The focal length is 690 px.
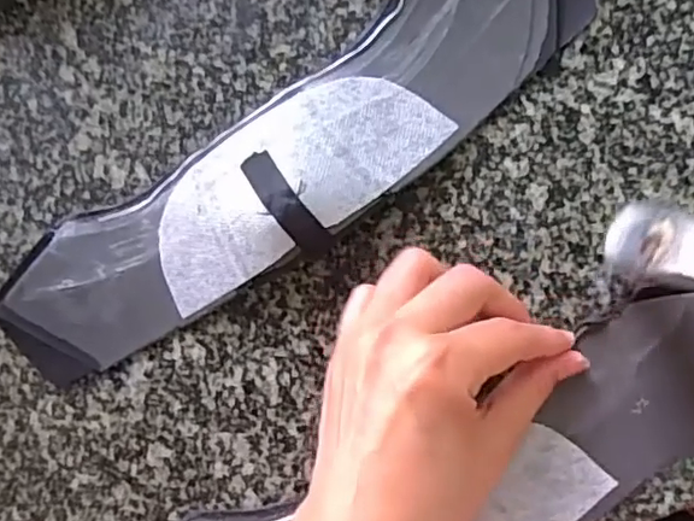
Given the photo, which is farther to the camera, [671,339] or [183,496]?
[183,496]

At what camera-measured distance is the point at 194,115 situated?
1.111 feet

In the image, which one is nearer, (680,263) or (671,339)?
(680,263)

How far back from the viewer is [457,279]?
10.66 inches

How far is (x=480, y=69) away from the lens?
0.31m

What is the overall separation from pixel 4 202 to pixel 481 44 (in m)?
0.25

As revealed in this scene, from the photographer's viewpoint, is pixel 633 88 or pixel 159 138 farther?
pixel 159 138

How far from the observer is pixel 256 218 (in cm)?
30.0

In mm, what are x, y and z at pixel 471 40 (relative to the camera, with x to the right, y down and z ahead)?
(56, -98, 309)

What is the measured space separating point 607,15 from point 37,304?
0.994ft

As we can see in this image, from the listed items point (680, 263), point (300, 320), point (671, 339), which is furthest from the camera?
point (300, 320)

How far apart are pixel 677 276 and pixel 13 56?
0.33 meters

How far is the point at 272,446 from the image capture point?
33.1 centimetres

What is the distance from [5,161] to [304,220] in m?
0.17

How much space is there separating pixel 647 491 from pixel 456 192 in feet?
0.51

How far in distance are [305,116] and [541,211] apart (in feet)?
0.37

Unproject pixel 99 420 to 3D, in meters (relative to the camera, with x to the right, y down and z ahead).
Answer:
(-0.126, 0.081, 0.347)

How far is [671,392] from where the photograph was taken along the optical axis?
0.961 ft

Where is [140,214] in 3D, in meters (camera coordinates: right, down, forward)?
(-0.101, -0.022, 0.336)

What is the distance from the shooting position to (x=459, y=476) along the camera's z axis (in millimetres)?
247

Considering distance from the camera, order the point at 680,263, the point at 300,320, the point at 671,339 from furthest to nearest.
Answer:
the point at 300,320
the point at 671,339
the point at 680,263

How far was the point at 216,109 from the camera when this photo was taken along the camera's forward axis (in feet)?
1.10

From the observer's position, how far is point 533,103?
0.31m
